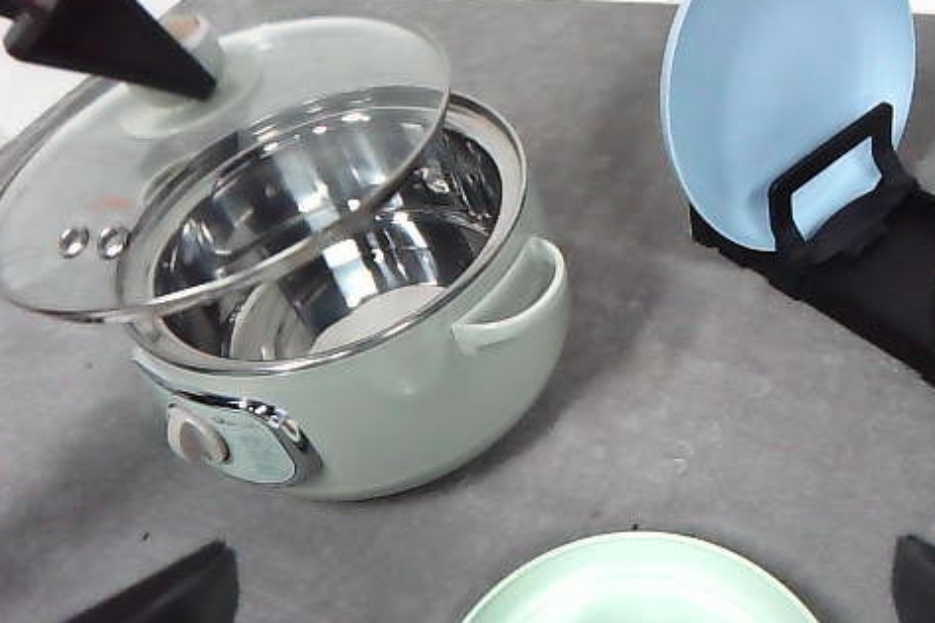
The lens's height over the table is 430 mm.
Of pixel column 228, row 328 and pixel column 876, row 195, pixel column 228, row 328 is higher.
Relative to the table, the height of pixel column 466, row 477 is 0 mm.
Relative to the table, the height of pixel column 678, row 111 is 125 mm.
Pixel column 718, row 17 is 151 mm above the table.
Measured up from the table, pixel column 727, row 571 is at 21 mm.
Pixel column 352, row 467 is 59 mm above the table.
